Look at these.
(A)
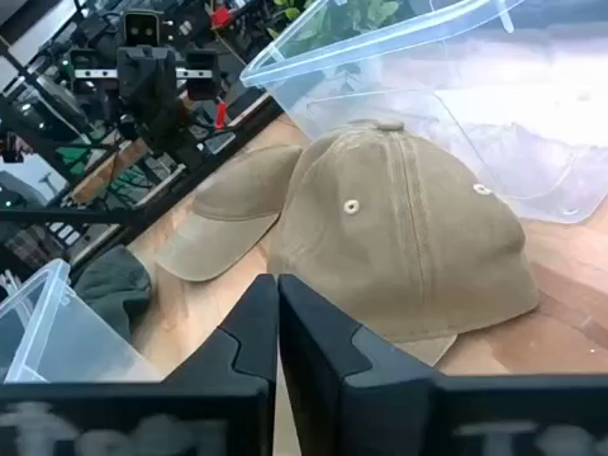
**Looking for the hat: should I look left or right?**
Right.

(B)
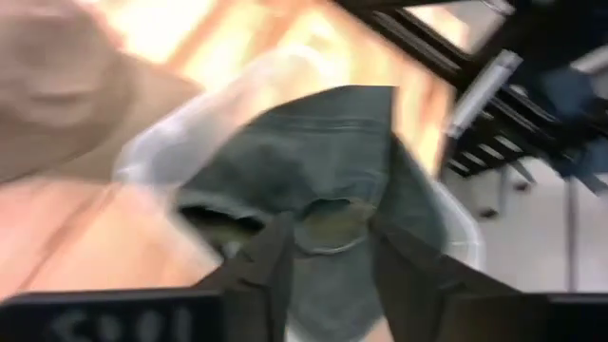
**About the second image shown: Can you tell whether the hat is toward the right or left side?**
Left.

